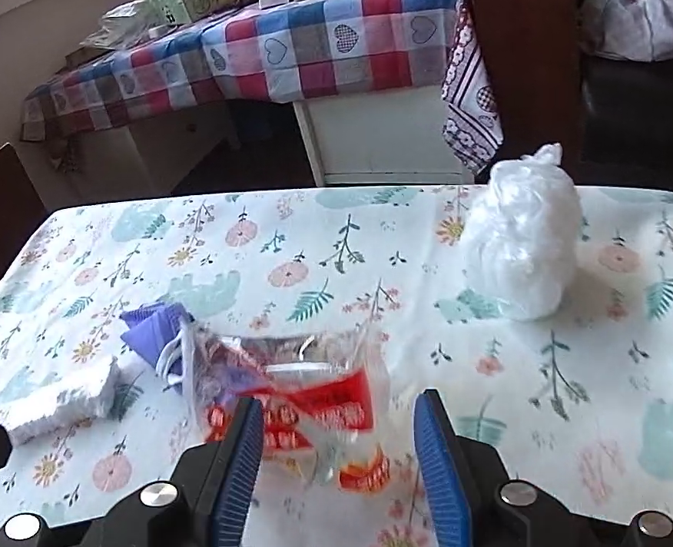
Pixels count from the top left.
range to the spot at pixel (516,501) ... 7 cm.
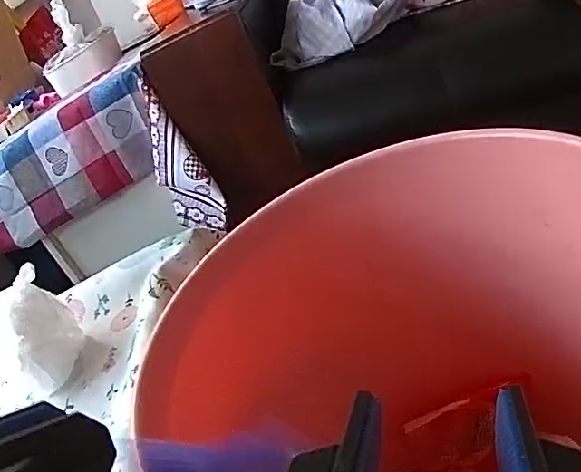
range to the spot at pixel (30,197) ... 104 cm.
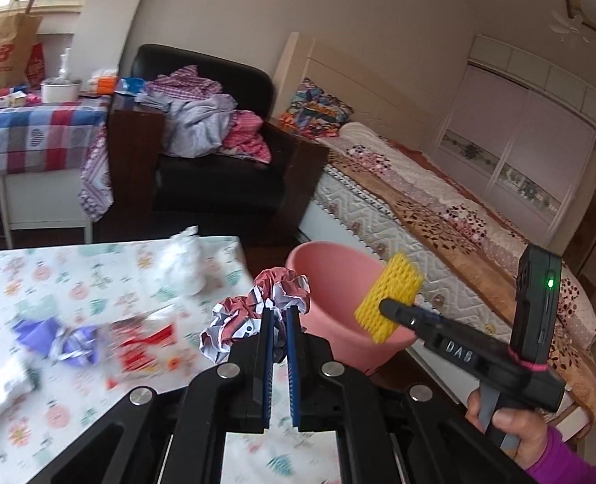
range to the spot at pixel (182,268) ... 29 cm.
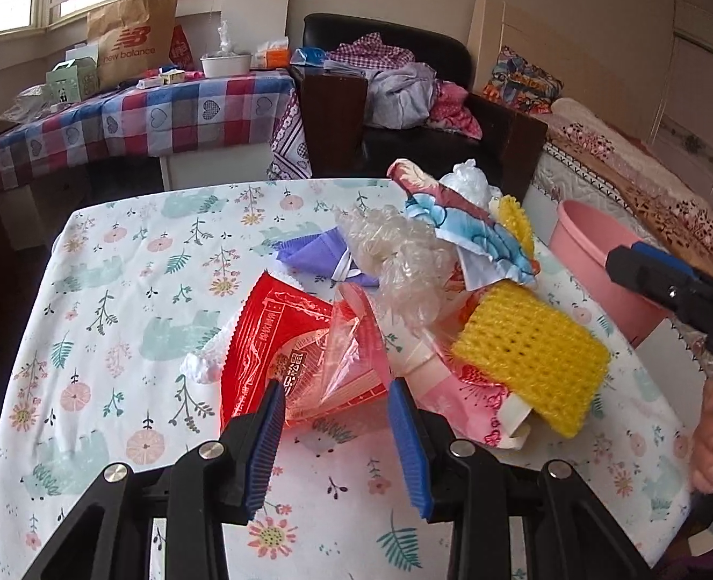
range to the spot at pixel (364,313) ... 15 cm.
